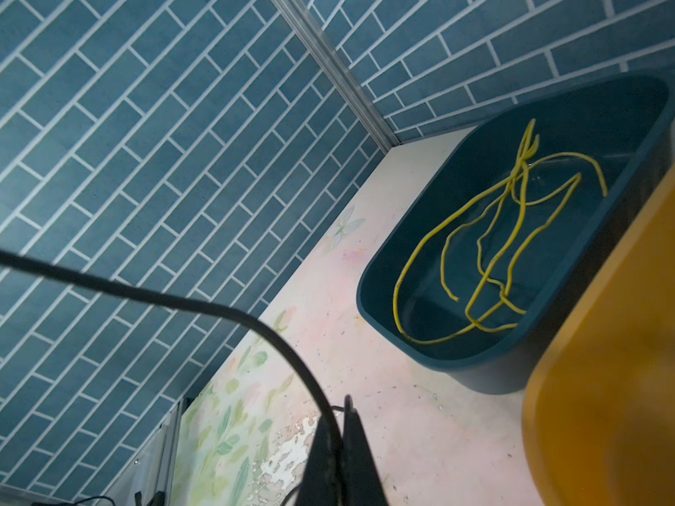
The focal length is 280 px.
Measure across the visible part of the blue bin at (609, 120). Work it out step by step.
True size ≈ 24.2 cm
Edge pixels: (420, 363), (609, 78)
Apparent size = √((609 - 420)² + (363 - 78)²) = 342 px
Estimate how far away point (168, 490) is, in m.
0.443
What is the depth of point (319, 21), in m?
0.565
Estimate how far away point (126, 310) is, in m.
0.561
